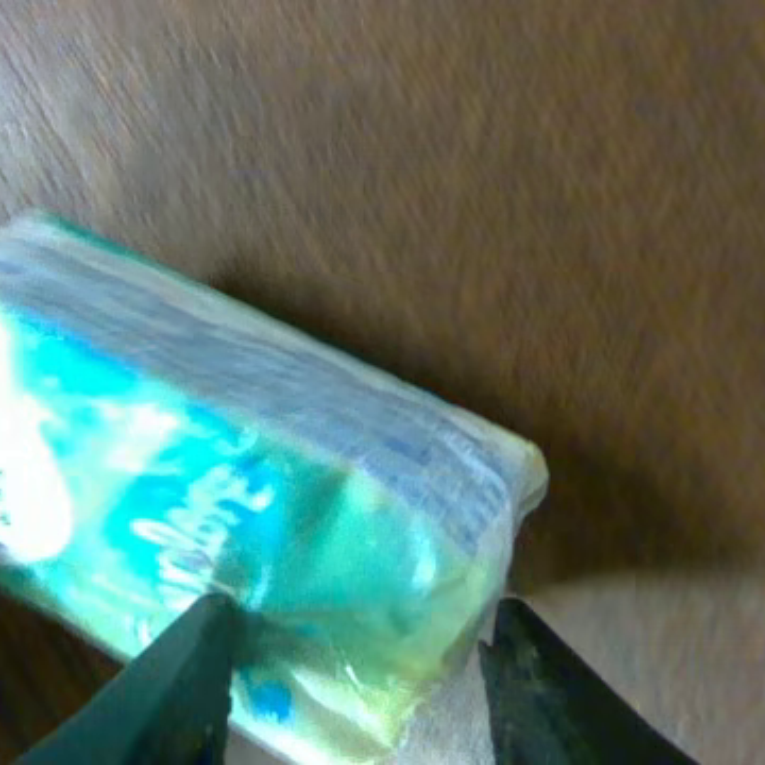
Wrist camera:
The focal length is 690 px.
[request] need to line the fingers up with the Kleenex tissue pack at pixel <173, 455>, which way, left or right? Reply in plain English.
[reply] To bring the tool in line with the Kleenex tissue pack at pixel <173, 455>, nudge it left.
